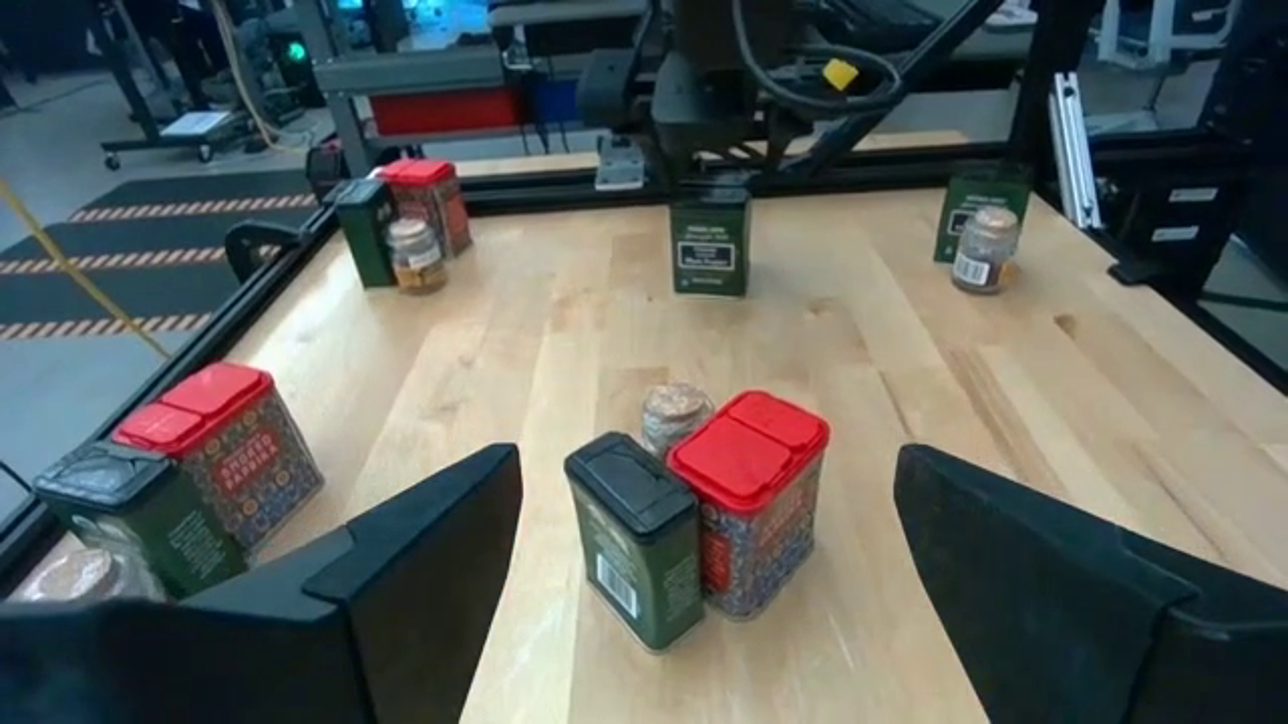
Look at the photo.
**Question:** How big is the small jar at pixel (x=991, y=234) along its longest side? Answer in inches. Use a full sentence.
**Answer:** Measured along its longest side, the small jar at pixel (x=991, y=234) is about 2.5 inches.

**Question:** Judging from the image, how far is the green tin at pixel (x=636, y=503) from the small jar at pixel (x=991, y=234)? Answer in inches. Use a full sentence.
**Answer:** distance from the green tin at pixel (x=636, y=503) to the small jar at pixel (x=991, y=234) is roughly 14.7 inches

